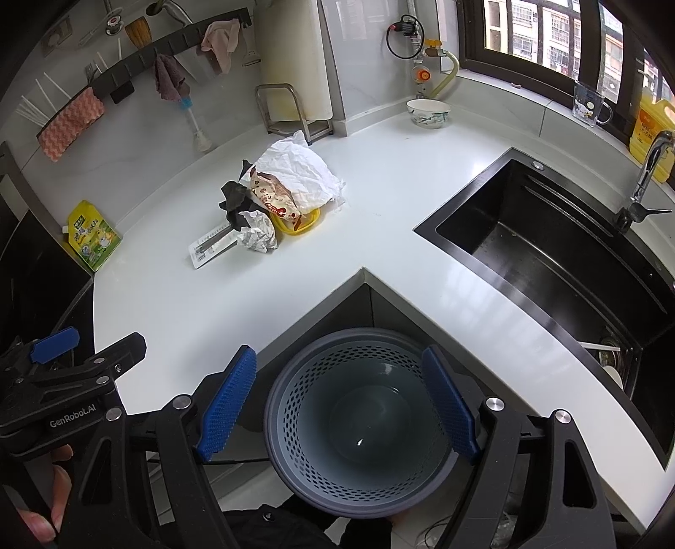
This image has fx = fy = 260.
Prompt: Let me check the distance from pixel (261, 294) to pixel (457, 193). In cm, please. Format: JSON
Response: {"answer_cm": 35.6}

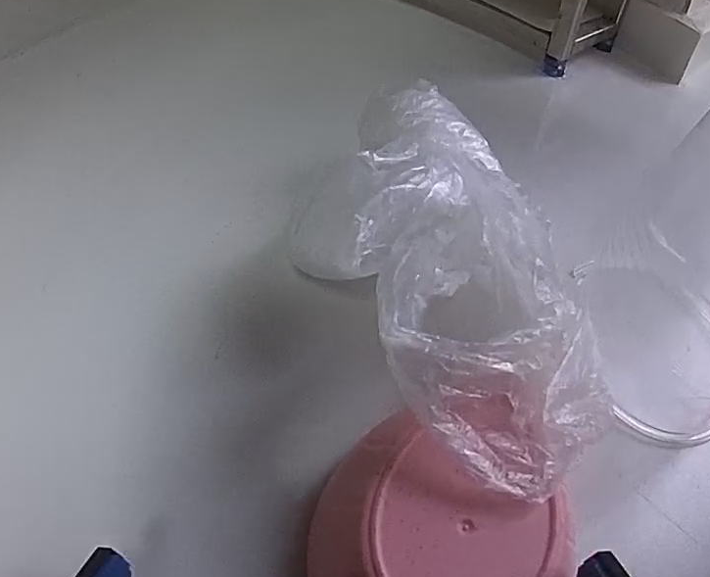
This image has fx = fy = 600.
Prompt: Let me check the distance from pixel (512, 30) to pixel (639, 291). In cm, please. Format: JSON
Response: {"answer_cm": 17.2}

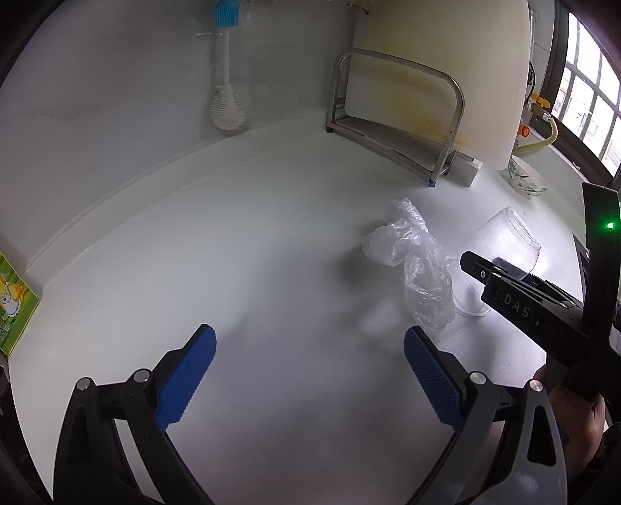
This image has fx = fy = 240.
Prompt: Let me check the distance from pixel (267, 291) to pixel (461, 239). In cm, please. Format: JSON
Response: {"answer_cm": 23.0}

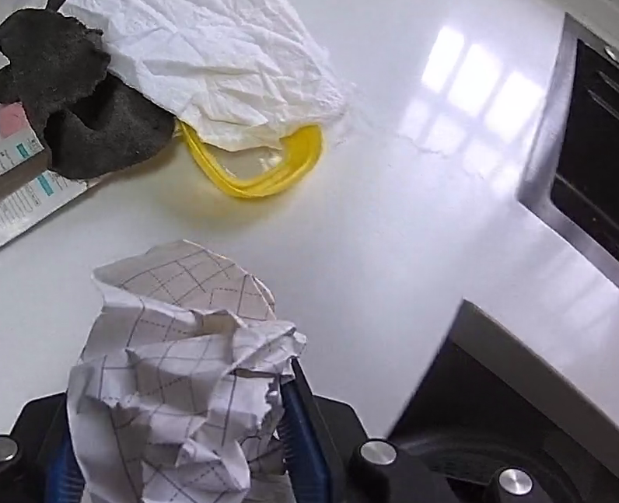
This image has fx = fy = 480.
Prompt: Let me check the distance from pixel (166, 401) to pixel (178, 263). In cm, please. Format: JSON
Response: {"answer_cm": 3.3}

